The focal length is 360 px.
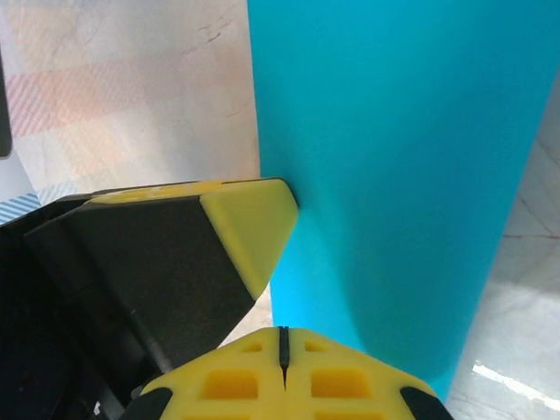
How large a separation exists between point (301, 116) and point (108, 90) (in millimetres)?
147

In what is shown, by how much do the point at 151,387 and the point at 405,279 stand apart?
0.260 feet

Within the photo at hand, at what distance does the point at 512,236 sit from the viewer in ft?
0.276

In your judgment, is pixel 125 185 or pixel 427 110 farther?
pixel 125 185

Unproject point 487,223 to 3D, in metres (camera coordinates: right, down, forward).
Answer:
(0.050, 0.003, 0.087)

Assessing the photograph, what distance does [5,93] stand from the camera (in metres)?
0.112

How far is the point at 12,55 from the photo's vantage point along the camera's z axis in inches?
12.63

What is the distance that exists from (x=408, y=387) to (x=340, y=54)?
0.265 feet

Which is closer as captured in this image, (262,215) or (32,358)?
(32,358)

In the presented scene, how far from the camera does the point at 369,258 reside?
0.119 m

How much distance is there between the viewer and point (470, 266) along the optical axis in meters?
0.094

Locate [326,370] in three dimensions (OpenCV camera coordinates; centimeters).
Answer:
(0.9, 3.1, 6.8)

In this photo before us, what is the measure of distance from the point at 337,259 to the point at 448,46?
76 millimetres

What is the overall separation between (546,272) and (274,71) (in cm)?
9.2

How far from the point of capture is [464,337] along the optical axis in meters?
0.105

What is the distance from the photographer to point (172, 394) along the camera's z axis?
0.060 meters

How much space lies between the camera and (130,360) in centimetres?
10.3

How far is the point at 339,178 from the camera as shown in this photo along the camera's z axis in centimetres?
11.4

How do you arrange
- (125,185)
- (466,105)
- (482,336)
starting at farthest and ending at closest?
(125,185)
(482,336)
(466,105)

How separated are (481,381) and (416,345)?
0.067 ft

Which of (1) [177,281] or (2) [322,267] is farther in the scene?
(2) [322,267]

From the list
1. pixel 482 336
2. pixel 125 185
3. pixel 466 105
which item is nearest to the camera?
pixel 466 105

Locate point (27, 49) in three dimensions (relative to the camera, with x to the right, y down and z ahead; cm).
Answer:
(-20.2, -12.9, 28.5)
